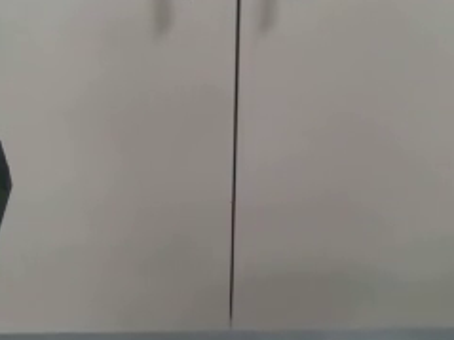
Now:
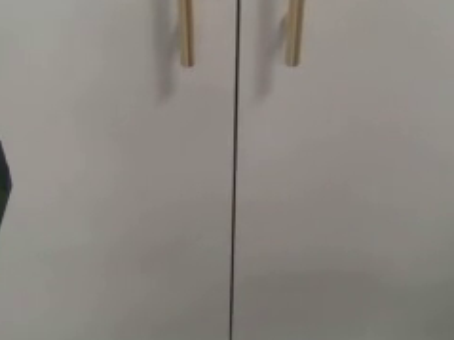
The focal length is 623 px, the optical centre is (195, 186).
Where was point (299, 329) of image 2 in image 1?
[303, 296]
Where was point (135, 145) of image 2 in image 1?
[131, 89]
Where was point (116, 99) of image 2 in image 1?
[111, 37]
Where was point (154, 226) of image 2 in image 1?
[152, 181]
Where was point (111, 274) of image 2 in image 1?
[106, 234]
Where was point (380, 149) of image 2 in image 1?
[391, 94]
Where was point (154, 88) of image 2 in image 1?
[151, 24]
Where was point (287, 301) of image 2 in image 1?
[291, 264]
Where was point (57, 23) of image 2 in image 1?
out of view
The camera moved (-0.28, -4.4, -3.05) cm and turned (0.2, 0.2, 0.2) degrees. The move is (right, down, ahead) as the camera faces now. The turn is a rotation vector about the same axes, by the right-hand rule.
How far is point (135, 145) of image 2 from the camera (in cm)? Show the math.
Same point in image 1: (131, 89)
Lens distortion: small
Without the rotation = (131, 89) rotated by (-0.2, -0.2, -0.2) degrees = (129, 91)
Parallax in y = 91 − 145 = -54 px
Pixels from centre = 91 − 186 = -95 px
Depth = (focal length × move down − pixels from centre × move ahead) / parallax = (623 × (-4.4) − (-95) × (-3.05)) / (-54) = (-2741.2 − 289.75) / (-54) = -3030.95 / (-54) = 56.1 cm
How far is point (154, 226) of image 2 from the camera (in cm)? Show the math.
Same point in image 1: (152, 181)
Lens distortion: small
Without the rotation = (152, 181) rotated by (-0.2, -0.2, -0.2) degrees = (150, 183)
Parallax in y = 183 − 226 = -43 px
Pixels from centre = 183 − 186 = -3 px
Depth = (focal length × move down − pixels from centre × move ahead) / parallax = (623 × (-4.4) − (-3) × (-3.05)) / (-43) = (-2741.2 − 9.15) / (-43) = -2750.35 / (-43) = 64.0 cm
